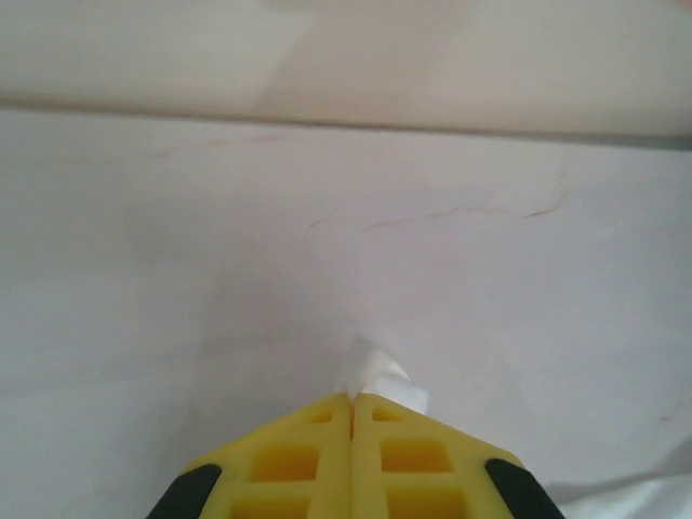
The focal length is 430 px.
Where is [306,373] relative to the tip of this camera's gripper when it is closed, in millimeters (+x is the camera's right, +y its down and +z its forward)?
(-22, 22, 118)

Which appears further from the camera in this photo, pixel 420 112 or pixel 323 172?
pixel 420 112

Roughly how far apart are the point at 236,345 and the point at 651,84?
37.7 centimetres

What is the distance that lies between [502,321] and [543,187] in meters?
0.12

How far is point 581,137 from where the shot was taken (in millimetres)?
376

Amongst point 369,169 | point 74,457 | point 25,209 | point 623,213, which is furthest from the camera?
point 623,213

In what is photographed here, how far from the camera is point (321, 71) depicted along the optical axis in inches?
9.33

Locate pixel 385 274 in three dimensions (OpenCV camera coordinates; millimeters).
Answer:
(23, 9, 249)

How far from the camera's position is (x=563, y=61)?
282mm

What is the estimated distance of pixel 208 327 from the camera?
20.1 centimetres

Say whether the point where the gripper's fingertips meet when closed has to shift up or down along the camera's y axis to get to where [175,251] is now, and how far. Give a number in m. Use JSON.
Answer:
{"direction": "up", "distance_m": 0.039}

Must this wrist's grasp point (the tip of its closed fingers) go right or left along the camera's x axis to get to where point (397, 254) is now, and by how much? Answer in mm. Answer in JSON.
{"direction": "right", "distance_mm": 29}

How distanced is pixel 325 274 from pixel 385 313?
40mm

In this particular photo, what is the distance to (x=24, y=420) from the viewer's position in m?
0.16

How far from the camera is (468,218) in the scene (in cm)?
28.8

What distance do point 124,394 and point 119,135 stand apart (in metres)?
0.13

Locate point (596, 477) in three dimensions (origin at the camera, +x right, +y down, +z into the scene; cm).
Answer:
(15.3, 13.4, 25.8)

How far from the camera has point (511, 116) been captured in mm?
331

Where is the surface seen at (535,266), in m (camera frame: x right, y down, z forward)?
(0.133, 0.005, 0.298)

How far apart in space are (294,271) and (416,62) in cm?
14.2

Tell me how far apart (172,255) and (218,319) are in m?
0.04

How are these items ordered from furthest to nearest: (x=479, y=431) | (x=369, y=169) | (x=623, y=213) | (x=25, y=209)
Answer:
(x=623, y=213)
(x=369, y=169)
(x=479, y=431)
(x=25, y=209)

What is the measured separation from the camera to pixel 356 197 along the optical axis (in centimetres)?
25.8

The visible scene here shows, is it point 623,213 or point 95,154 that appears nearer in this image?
point 95,154

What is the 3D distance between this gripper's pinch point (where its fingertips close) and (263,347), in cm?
12.2

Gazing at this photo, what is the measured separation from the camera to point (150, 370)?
0.611 ft

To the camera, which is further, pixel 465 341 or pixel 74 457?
pixel 465 341
